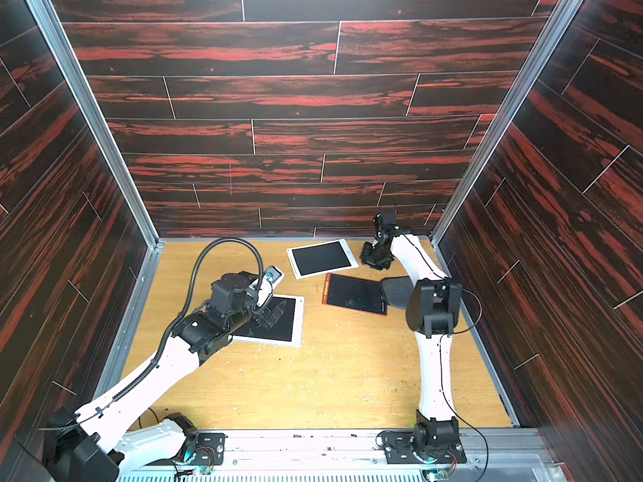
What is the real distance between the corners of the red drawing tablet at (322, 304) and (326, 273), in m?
0.133
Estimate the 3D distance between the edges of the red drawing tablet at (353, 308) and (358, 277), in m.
0.135
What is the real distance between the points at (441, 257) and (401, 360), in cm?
54.5
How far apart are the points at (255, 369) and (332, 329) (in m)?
0.277
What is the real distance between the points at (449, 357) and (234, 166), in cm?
82.5
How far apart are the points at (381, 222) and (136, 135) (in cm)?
79.5
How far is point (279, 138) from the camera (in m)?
0.908
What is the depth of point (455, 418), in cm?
65.9
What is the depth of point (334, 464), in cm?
73.2
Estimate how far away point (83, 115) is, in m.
0.836
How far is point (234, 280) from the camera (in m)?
0.574
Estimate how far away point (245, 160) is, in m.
0.964
